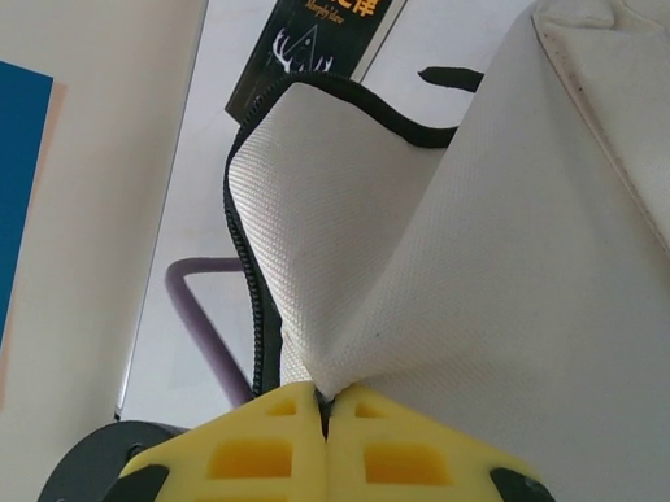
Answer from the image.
Input: Does the black book at [323, 13] fall at a range of less than 300 mm from the camera?
Output: No.
Input: Compared to the point at [308, 402], how much farther from the lens is the point at [599, 418] in mm? Roughly is fine. Answer in a sentence.
Output: In this image, the point at [599, 418] is behind the point at [308, 402] by roughly 112 mm.
Input: Depth difference? the point at [583, 401] vs. the point at [134, 485]. In mm, please. Roughly is fine. Answer in a sentence.
Output: The point at [583, 401] sits deeper in the scene than the point at [134, 485], by 130 mm.
Input: What's the spatial distance between the black book at [323, 13] and the point at [338, 288] in mm? Roughly is fine. Answer in a sentence.
Output: As the crow flies, the black book at [323, 13] to the point at [338, 288] is 425 mm.
